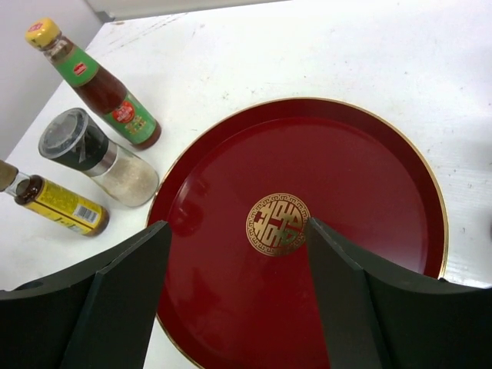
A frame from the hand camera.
Ignore everything else; how wide is the green label seen at (x=131, y=118)? Roughly 6.2cm
Ignore everything else; how wide is the yellow label seen at (x=60, y=205)? Roughly 3.9cm
For the green label seen at (x=131, y=118) and the yellow label seen at (x=60, y=205), which is farther from the camera? The green label
How long is the yellow label seen at (x=60, y=205) in reality? Roughly 8.2cm
